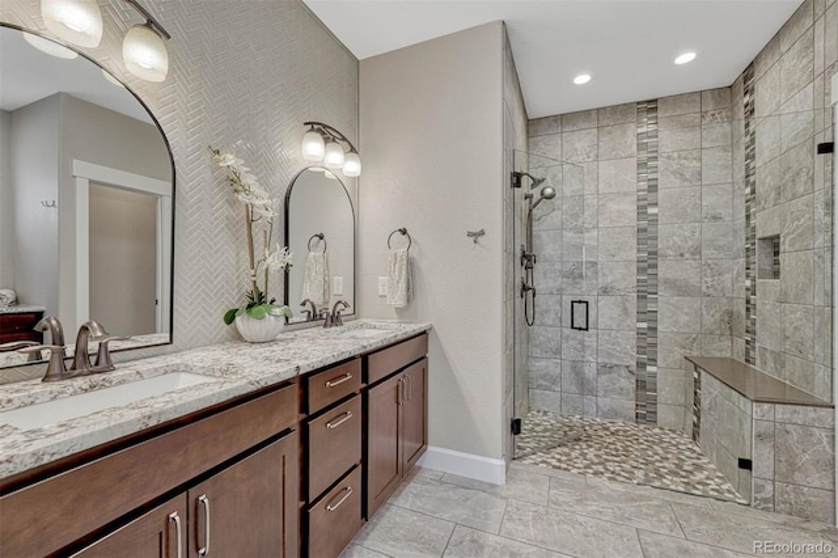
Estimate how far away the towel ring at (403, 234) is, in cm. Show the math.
Edges: (387, 240), (412, 240)
Real size: about 16.8 cm
Size in the image = 412 - 387 = 25 px
Focal length: about 370 px
Depth = focal length * real size / size in the image = 370 * 16.8 / 25 = 248.6 cm
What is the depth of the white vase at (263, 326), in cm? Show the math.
Edges: (235, 324), (285, 325)
Real size: about 22.3 cm
Size in the image = sqrt((285 - 235)^2 + (325 - 324)^2) = 50 px
Depth = focal length * real size / size in the image = 370 * 22.3 / 50 = 165.0 cm
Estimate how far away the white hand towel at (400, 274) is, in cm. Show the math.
Edges: (400, 248), (398, 308)
Real size: about 39.5 cm
Size in the image = sqrt((400 - 398)^2 + (308 - 248)^2) = 60 px
Depth = focal length * real size / size in the image = 370 * 39.5 / 60 = 243.6 cm
